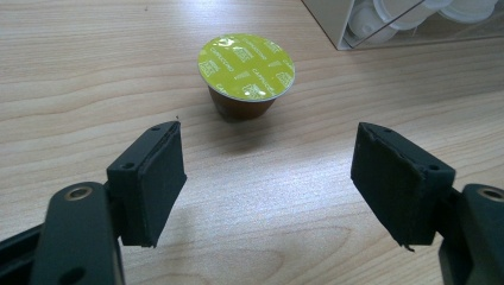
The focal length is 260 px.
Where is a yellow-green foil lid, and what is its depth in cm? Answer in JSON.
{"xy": [245, 64], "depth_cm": 14.0}
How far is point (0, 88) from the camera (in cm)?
15.2
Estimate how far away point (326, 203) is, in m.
0.143
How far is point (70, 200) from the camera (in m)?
0.067
